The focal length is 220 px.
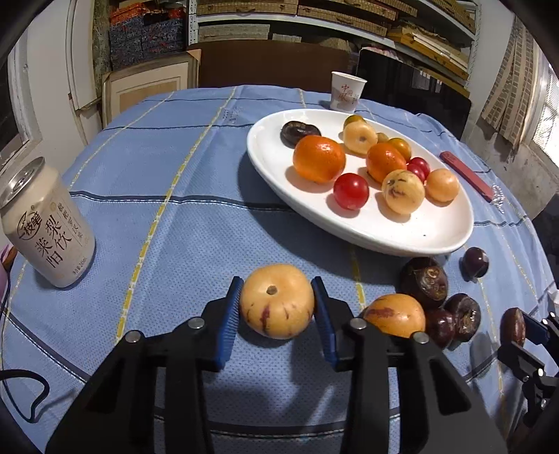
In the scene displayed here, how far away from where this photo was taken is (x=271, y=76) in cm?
96.0

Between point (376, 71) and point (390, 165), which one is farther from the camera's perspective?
point (376, 71)

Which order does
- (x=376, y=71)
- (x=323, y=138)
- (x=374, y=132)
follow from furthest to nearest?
(x=376, y=71)
(x=374, y=132)
(x=323, y=138)

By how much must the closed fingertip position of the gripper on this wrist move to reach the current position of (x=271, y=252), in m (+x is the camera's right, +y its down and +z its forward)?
(-0.003, -0.019, 0.022)

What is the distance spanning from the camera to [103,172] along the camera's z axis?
0.194 meters

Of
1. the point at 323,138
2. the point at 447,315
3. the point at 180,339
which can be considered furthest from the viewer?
the point at 323,138

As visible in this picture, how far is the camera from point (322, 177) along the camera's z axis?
0.569 feet

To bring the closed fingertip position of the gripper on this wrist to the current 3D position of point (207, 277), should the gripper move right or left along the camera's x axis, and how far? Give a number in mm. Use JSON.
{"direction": "left", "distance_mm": 45}

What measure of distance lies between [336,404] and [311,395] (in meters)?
0.017

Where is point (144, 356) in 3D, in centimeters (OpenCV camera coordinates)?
(-4.9, 4.7, 5.9)

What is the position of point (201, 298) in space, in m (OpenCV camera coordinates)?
(-0.047, 0.043, 0.125)

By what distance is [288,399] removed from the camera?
0.090 metres

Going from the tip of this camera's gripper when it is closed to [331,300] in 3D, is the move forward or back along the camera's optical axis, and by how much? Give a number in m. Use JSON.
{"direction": "back", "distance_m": 0.034}

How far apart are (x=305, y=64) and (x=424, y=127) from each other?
0.824m

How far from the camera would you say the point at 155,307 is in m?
0.116

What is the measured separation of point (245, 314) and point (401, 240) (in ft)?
0.445

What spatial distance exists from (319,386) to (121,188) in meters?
0.247

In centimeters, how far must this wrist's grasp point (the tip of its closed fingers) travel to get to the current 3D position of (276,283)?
2.9

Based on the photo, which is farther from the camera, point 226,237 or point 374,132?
point 374,132

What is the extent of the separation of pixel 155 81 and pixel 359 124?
3.941 ft

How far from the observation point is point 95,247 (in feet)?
0.450

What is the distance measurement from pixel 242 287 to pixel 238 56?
123.4 cm

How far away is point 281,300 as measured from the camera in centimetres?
9.6

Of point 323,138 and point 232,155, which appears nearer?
point 323,138

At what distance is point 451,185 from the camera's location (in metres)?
0.180

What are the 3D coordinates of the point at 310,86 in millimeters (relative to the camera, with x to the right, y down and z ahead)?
(193, -813, 1009)

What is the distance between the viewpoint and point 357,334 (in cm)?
7.1
